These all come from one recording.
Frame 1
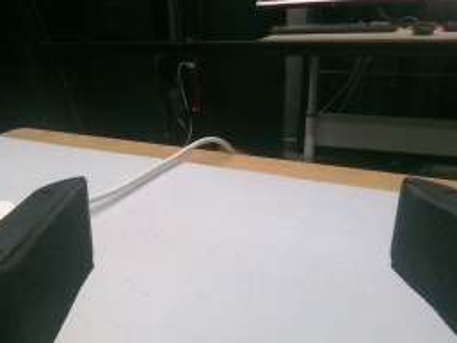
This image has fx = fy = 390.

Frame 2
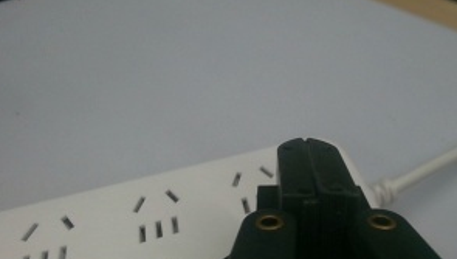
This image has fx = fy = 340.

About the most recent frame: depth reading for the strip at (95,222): 15 centimetres.
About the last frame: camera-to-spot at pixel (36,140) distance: 23 centimetres.
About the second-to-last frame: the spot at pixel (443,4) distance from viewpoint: 161 centimetres.
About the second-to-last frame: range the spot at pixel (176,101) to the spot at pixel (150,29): 49 centimetres.
